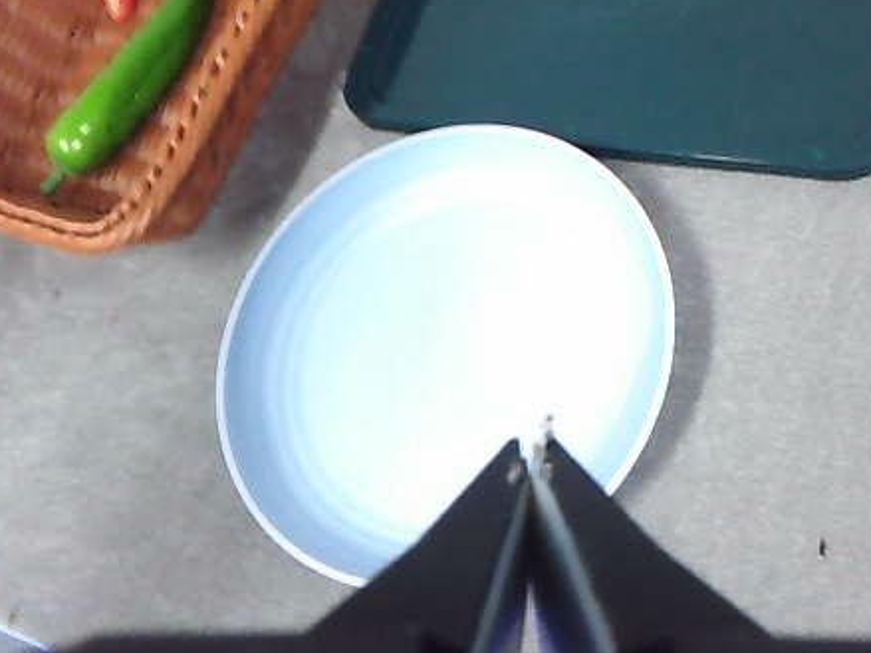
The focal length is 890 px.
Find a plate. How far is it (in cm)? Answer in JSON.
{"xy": [445, 342], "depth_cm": 38.9}
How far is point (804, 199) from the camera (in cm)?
36.6
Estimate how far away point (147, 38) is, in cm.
46.6
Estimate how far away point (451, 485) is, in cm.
36.3
